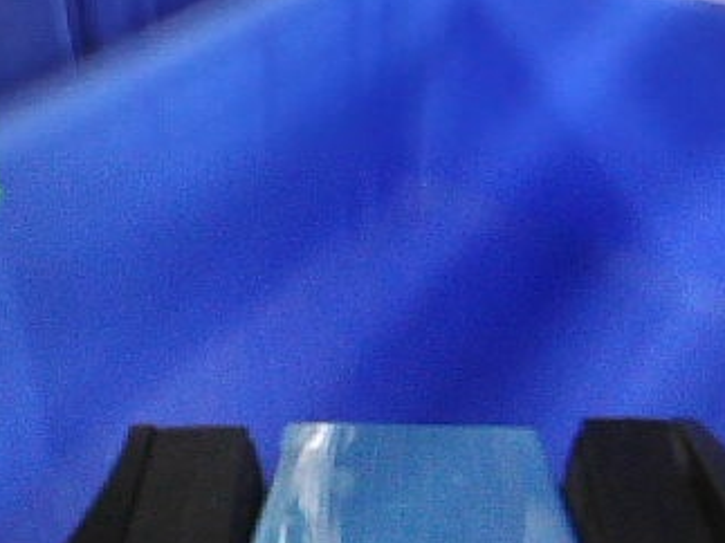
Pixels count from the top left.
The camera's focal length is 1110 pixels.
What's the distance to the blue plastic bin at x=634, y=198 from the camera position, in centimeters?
56.1 cm
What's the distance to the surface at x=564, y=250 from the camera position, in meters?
0.587 m
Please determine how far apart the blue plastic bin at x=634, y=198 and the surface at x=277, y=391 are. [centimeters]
20.5 cm
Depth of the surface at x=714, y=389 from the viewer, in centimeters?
51.4 cm
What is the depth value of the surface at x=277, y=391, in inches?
19.9 in
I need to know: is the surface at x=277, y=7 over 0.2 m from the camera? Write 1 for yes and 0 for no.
1
